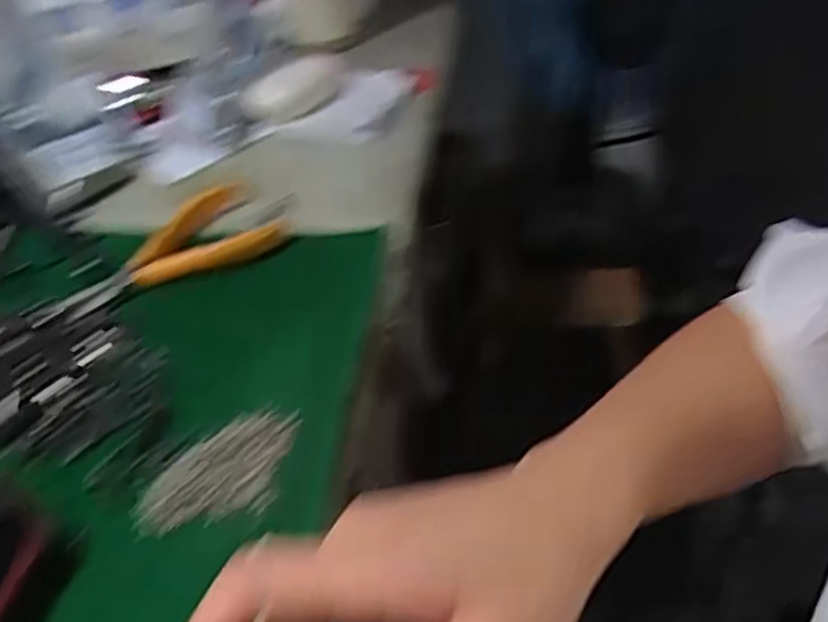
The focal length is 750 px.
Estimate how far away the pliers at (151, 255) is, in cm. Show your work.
Opposite edges: (37, 312), (285, 223)
Actual size across the view ≈ 17.5 cm
Size in pixels = sqrt((285 - 37)^2 + (312 - 223)^2) = 263 px
Distance = focal length * actual size / size in pixels = 750 * 17.5 / 263 = 49.9 cm
